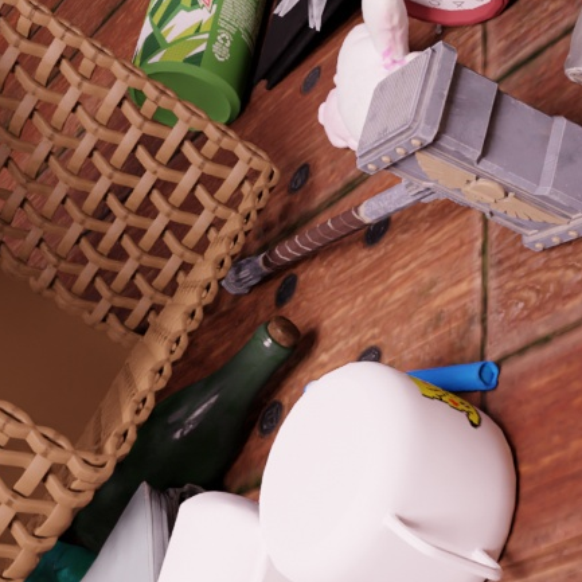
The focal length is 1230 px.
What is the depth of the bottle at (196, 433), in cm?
67.5
